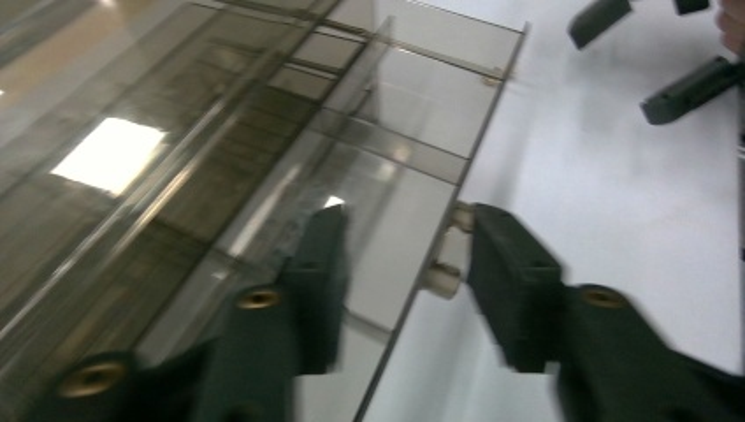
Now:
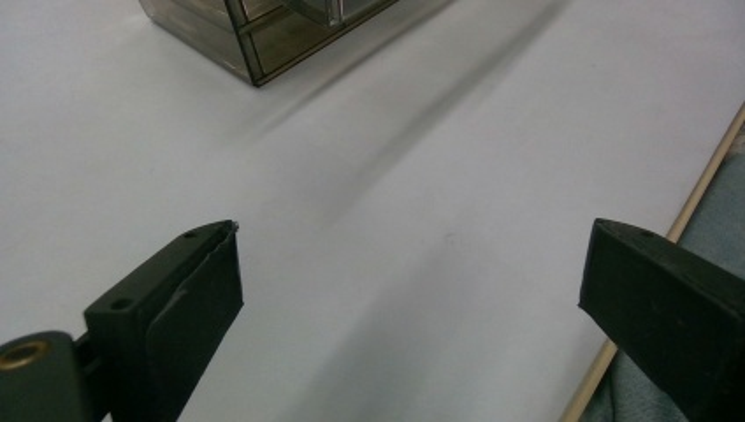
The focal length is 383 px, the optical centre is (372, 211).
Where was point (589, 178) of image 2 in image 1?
out of view
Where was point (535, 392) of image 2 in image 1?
out of view
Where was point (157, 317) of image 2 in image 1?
on the gripper
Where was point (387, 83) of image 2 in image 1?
[336, 405]
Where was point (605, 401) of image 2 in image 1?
out of view
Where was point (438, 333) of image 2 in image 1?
out of view
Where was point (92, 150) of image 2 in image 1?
out of view
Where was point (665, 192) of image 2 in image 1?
out of view
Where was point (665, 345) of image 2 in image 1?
on the gripper
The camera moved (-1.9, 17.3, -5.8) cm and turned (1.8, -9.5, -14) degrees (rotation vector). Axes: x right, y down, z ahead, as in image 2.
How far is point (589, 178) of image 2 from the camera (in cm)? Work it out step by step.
In image 1: out of view, so can't triangulate
Depth ≈ 19.1 cm
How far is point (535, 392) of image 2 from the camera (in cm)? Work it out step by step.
In image 1: out of view, so can't triangulate
Depth ≈ 13.9 cm
